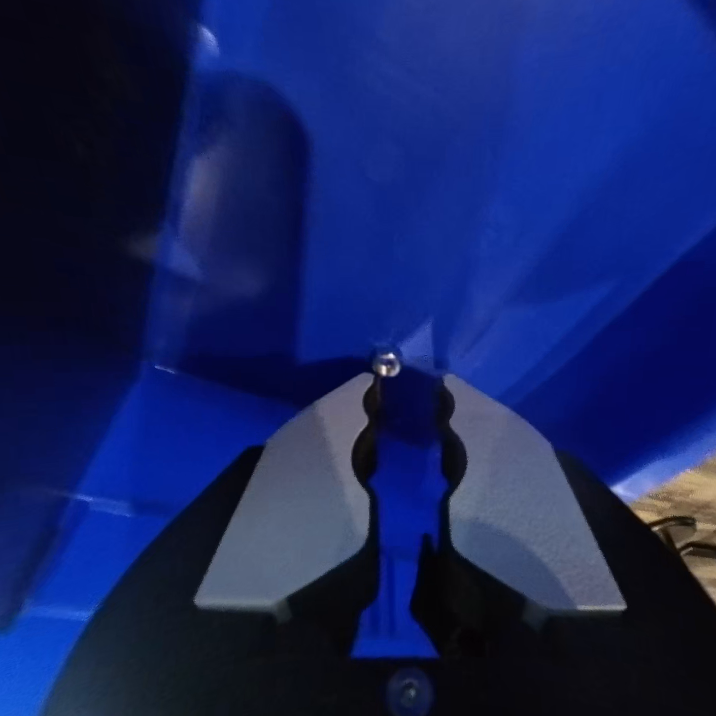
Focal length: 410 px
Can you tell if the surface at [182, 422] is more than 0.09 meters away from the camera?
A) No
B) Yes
B)

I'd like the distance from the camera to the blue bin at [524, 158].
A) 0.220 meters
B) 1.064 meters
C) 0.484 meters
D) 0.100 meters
D)

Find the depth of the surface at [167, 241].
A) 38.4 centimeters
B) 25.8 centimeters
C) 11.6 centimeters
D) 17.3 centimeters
C)

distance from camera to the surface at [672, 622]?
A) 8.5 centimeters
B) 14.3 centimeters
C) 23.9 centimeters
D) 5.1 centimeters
D)

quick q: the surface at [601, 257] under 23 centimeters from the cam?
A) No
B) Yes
B)

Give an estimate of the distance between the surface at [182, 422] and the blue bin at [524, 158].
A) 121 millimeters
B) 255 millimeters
A)

